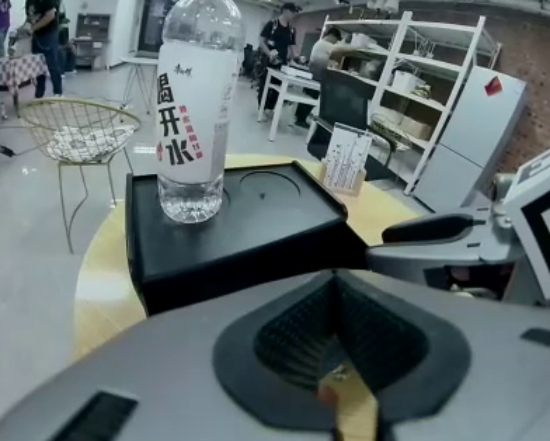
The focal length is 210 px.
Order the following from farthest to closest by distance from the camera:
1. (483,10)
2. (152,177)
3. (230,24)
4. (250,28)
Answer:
(250,28)
(483,10)
(152,177)
(230,24)

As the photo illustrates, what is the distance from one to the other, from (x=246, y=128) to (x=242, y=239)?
8.785ft

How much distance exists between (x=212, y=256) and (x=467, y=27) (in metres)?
2.554

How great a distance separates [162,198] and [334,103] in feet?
4.581

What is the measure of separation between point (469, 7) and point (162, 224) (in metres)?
3.529

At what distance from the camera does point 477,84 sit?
1047mm

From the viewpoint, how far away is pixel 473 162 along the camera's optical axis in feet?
4.298

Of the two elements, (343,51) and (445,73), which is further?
(343,51)

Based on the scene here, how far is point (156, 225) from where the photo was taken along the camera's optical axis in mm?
211

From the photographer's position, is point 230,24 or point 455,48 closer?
point 230,24

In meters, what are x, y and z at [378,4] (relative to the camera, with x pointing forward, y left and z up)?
(1.689, -1.264, 2.899)

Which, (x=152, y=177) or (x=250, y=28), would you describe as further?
(x=250, y=28)

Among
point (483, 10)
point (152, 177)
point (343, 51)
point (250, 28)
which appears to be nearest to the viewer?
point (152, 177)

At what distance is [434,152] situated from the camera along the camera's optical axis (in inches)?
64.90

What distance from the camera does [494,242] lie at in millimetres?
92

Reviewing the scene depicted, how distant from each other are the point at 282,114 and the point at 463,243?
12.481ft

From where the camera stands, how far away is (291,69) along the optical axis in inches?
83.38

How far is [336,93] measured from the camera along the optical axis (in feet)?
4.029

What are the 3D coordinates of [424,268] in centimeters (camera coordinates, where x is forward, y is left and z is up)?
(13.2, -10.4, -4.1)

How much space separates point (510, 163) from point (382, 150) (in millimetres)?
1499

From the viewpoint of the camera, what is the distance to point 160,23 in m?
4.358

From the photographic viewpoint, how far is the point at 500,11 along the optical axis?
725 mm

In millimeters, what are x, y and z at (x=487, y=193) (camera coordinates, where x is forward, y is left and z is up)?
(1611, -2312, 166)
